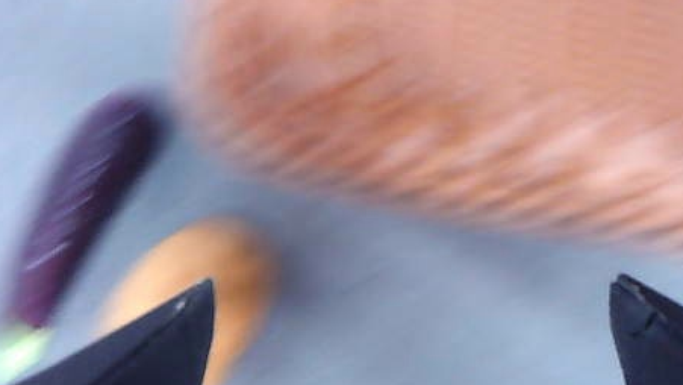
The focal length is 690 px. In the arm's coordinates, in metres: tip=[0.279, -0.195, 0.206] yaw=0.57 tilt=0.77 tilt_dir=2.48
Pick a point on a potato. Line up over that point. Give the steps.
Potato: at (232, 270)
Spot straight below the gripper: (551, 369)
Gap right in the picture ≈ -0.137 m
Gap up in the picture ≈ 0.045 m
Picture right, in the arm's axes = (cos(yaw), sin(yaw)) = (cos(0.57), sin(0.57)) = (0.842, 0.540)
Picture up, in the arm's axes = (-sin(yaw), cos(yaw)) = (-0.540, 0.842)
Move = gap right × picture right + gap up × picture up = -0.137 × (0.842, 0.540) + 0.045 × (-0.540, 0.842) = (-0.140, -0.036) m
Target = tip + move = (0.279, -0.195) + (-0.140, -0.036) = (0.139, -0.231) m
Distance to move = √((-0.140)² + (-0.036)²) = 0.145 m
Lined up before the move (within 0.02 m)? 0.145 ≥ 0.02, so no
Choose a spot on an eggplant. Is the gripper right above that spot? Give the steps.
Eggplant: at (71, 206)
Spot straight below the gripper: (551, 369)
Gap right in the picture ≈ -0.238 m
Gap up in the picture ≈ 0.087 m
Picture right, in the arm's axes = (cos(yaw), sin(yaw)) = (cos(0.57), sin(0.57)) = (0.842, 0.540)
Picture up, in the arm's axes = (-sin(yaw), cos(yaw)) = (-0.540, 0.842)
Move = gap right × picture right + gap up × picture up = -0.238 × (0.842, 0.540) + 0.087 × (-0.540, 0.842) = (-0.247, -0.055) m
Target = tip + move = (0.279, -0.195) + (-0.247, -0.055) = (0.032, -0.250) m
Distance to move = √((-0.247)² + (-0.055)²) = 0.253 m
Lined up (within 0.02 m)? 0.253 ≥ 0.02, so no
